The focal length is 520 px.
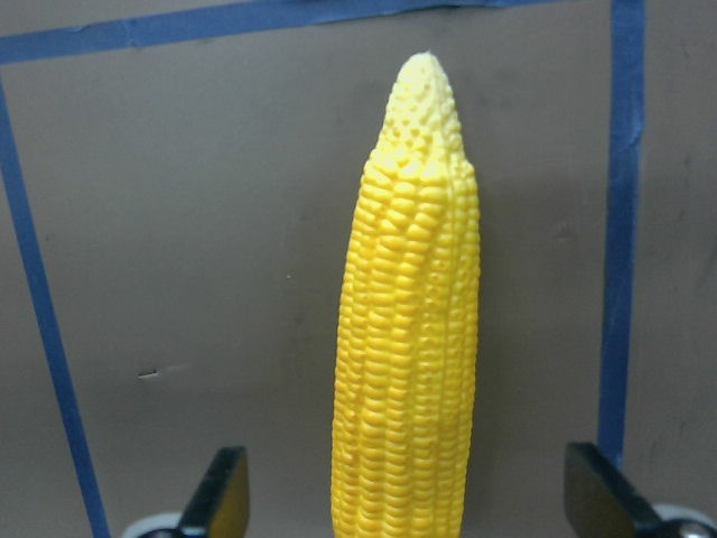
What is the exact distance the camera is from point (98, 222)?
214mm

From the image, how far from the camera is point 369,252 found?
161 mm

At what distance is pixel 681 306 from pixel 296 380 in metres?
0.151

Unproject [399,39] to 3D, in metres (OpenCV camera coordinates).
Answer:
(0.012, -0.079, 0.179)

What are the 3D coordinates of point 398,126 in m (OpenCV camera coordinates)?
(0.011, -0.043, 0.158)

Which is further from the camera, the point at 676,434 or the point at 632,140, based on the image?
the point at 676,434

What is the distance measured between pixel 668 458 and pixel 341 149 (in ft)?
0.573

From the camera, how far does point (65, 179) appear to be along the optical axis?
0.693 ft

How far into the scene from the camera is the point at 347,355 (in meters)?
0.172

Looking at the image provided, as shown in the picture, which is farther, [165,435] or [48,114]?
[165,435]

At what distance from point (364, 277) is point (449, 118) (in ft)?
0.182

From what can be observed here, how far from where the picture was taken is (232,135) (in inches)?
7.71

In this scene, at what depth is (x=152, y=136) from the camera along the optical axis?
0.201 metres

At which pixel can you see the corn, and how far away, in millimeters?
(409, 337), 160 millimeters

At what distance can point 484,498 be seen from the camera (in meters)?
0.220

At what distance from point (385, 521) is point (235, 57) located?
0.172 m

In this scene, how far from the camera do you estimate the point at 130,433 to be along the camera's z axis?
0.239 metres
